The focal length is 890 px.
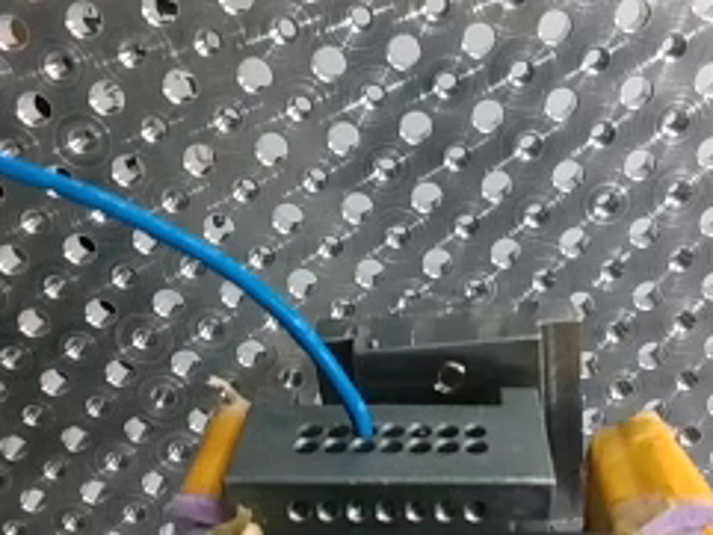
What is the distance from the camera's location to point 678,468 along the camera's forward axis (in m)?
0.113

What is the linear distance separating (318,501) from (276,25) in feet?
0.514

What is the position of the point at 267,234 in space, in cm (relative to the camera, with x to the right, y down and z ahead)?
(-2.5, -0.9, 25.4)

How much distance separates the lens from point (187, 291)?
0.859ft

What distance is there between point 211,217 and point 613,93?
11.5 centimetres

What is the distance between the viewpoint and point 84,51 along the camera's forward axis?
240mm

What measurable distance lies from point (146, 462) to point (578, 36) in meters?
0.180

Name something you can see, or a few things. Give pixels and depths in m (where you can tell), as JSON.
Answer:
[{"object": "grey holder", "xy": [465, 370], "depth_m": 0.123}, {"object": "blue cable", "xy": [96, 205]}, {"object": "black connector", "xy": [392, 459], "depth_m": 0.109}]

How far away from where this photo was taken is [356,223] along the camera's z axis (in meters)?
0.251

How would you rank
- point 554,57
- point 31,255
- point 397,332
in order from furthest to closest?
point 31,255 > point 554,57 > point 397,332

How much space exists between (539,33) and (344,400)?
146 mm

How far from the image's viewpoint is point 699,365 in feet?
0.850

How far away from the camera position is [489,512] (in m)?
0.106

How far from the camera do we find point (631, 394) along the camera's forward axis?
263mm

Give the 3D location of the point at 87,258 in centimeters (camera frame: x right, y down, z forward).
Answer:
(-7.6, -0.2, 26.1)

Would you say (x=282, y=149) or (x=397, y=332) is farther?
(x=282, y=149)

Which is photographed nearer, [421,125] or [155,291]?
[421,125]

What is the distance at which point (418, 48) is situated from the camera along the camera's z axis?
234mm
